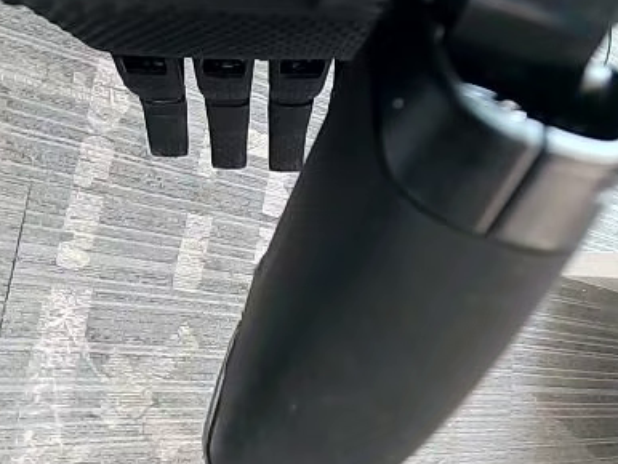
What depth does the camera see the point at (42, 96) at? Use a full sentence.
The z-distance from the camera to the point at (42, 96) is 55.5 centimetres.
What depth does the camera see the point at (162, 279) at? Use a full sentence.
The z-distance from the camera to the point at (162, 279) is 65.7 centimetres.
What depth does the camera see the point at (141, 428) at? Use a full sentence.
The z-distance from the camera to the point at (141, 428) is 64.6 centimetres.
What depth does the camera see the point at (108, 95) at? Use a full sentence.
The z-distance from the camera to the point at (108, 95) is 60.1 centimetres.
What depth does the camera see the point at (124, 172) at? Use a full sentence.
The z-distance from the camera to the point at (124, 172) is 61.8 centimetres.
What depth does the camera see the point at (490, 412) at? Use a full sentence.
The z-distance from the camera to the point at (490, 412) is 110.6 centimetres.
